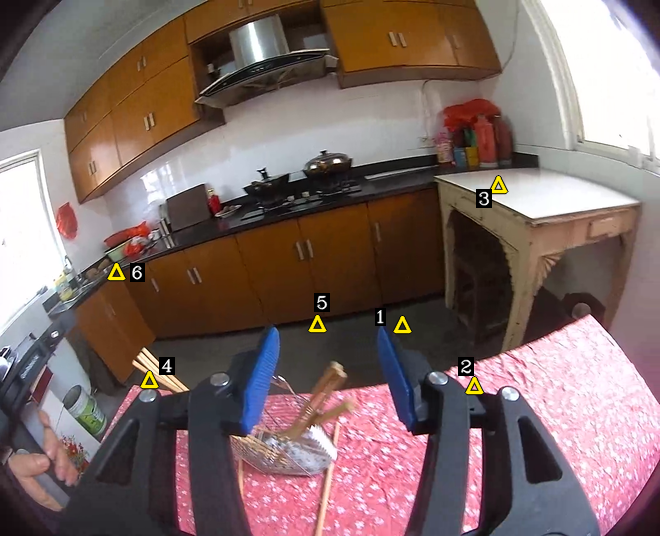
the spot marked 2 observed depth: 0.36 meters
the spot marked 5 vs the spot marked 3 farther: the spot marked 5
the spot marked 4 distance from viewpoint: 1.32 meters
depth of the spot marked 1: 1.42 meters
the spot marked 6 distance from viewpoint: 1.46 meters
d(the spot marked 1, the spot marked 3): 0.94 meters
